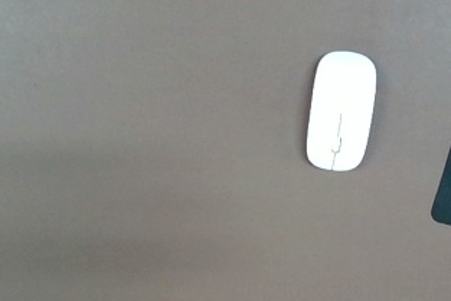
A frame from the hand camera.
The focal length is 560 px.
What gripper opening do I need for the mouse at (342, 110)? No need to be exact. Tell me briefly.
About 2 in across.
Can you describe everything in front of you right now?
I see a white computer mouse lying on a plain brownish-grey surface, towards the upper right. At the right edge, part of a dark object is in view, but too little of it shows for me to say what it is. The rest of the surface is empty.
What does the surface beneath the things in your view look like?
It is a plain, smooth, brownish-grey surface, like a tabletop.
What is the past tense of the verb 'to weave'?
Wove
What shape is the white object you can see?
It is a long, narrow shape with rounded ends.
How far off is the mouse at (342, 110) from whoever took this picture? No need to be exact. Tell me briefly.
Looks like 21 in.
